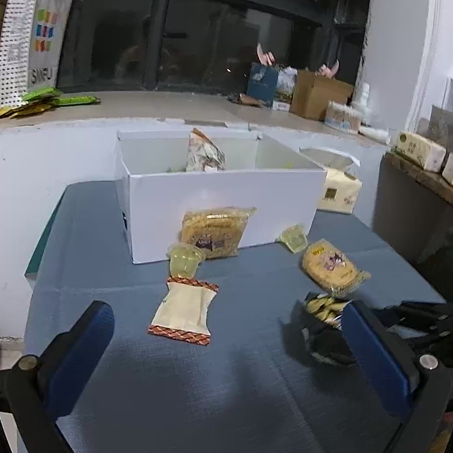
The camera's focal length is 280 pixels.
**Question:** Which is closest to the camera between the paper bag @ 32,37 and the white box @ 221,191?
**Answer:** That's the white box.

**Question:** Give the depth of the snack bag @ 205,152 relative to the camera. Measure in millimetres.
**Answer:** Around 400 millimetres.

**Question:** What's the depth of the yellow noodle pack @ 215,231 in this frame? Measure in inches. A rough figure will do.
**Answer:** Looks like 13 inches.

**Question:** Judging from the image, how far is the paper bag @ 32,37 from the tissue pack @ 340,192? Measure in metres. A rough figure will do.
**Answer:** Just about 0.90 metres.

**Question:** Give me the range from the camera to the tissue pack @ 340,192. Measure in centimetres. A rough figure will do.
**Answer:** The depth is 53 centimetres.

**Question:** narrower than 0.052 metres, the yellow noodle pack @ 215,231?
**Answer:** No.

